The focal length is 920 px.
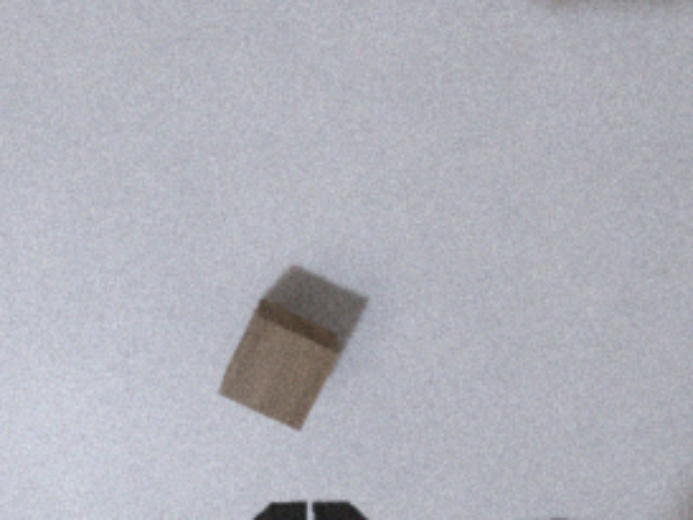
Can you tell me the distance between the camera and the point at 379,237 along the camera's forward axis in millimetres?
381

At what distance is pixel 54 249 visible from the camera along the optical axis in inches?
14.76

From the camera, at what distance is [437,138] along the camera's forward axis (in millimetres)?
376

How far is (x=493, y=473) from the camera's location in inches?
15.71

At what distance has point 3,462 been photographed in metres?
0.388
